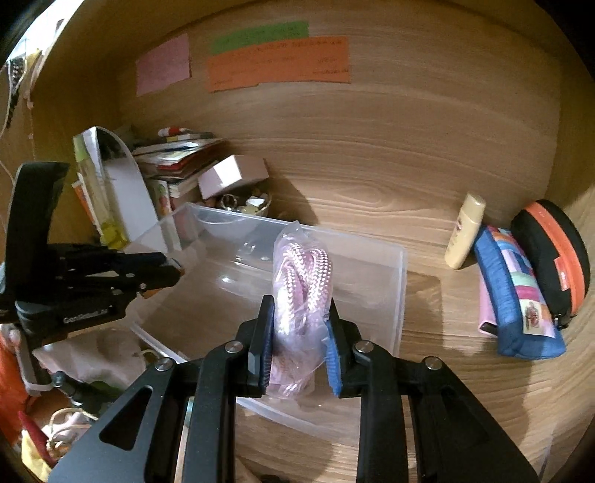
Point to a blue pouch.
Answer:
(517, 297)

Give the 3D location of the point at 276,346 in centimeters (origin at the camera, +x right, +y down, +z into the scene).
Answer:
(-0.7, 4.4, 9.5)

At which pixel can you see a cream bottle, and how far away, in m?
[465,238], 0.224 m

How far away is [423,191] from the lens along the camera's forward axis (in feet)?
0.867

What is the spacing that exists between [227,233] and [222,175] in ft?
0.242

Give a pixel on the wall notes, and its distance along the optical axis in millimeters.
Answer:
[279, 63], 224 millimeters

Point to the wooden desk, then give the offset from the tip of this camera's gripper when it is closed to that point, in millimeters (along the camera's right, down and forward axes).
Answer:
(409, 178), offset (149, -125, 133)

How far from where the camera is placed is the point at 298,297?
0.100m

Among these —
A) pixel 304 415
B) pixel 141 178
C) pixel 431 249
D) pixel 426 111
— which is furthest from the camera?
pixel 431 249

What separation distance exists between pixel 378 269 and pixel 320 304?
128 mm

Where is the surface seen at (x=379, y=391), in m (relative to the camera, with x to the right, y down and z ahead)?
(0.025, 0.041, 0.053)

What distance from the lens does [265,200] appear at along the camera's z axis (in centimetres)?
30.1

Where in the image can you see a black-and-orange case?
(550,256)

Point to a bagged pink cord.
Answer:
(303, 286)

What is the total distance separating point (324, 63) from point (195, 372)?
310 millimetres

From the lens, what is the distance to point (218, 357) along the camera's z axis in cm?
6.9

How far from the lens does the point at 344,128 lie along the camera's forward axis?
25.5 cm

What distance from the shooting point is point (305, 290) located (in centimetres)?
10.2

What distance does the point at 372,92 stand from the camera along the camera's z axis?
21.5 cm

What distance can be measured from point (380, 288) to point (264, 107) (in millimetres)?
269

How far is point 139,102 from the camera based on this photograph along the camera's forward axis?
0.304 meters

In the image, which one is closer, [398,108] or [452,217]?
[398,108]

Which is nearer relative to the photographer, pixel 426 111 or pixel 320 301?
pixel 320 301
